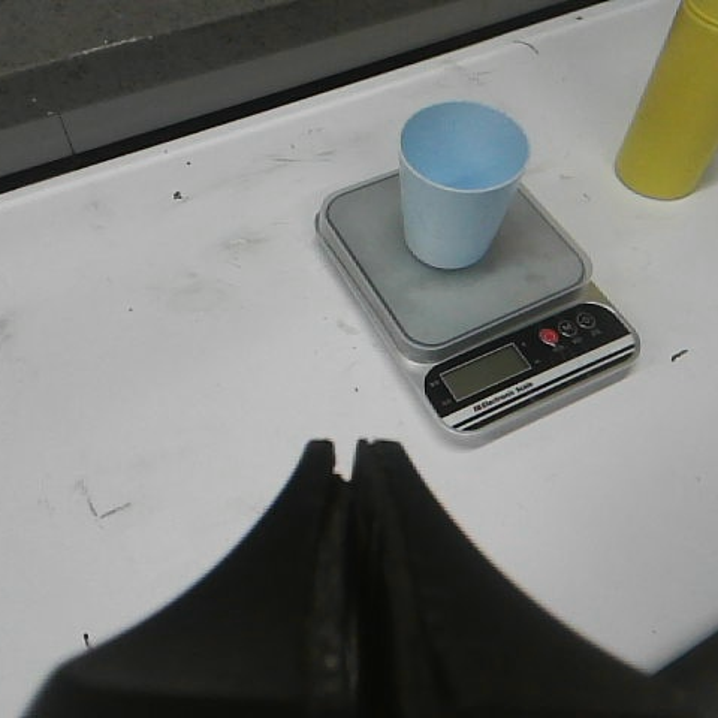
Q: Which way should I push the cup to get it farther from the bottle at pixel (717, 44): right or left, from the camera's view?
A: Left
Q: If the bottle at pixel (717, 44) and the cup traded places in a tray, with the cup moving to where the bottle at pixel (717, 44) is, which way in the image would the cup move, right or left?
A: Right
